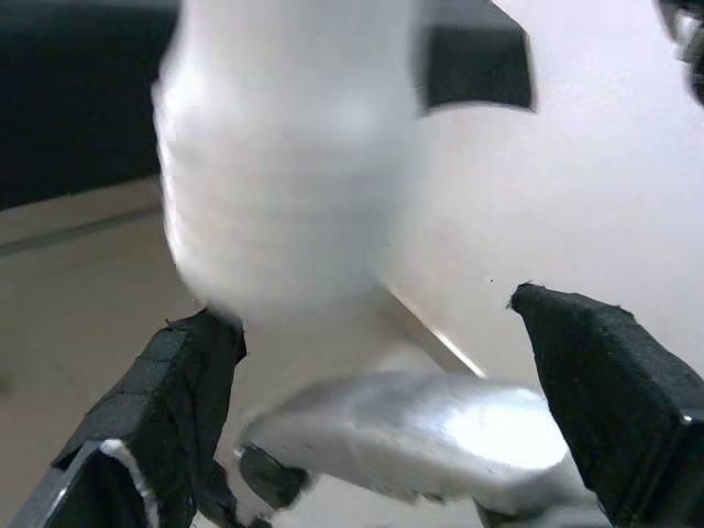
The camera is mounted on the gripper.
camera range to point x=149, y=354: 0.08 m
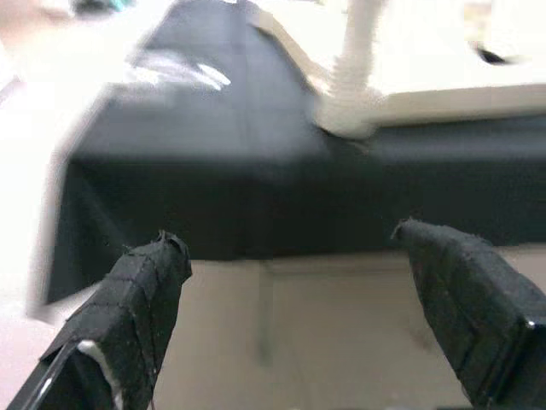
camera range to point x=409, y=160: 0.30 m
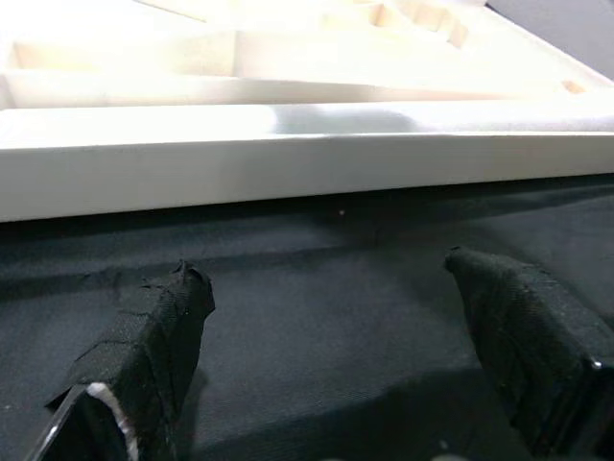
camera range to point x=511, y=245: 0.22 m
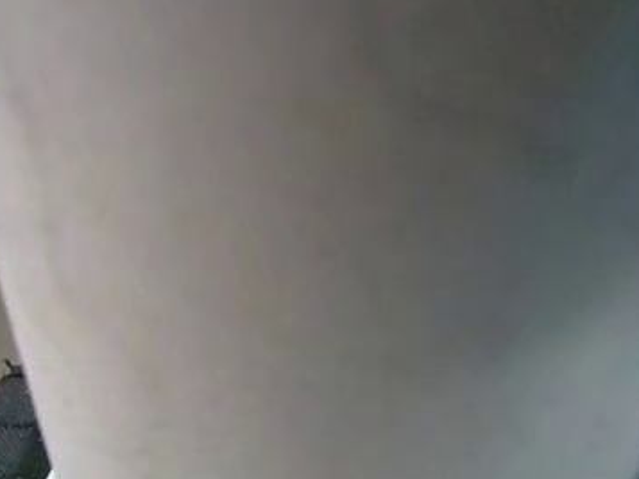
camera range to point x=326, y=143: 0.04 m
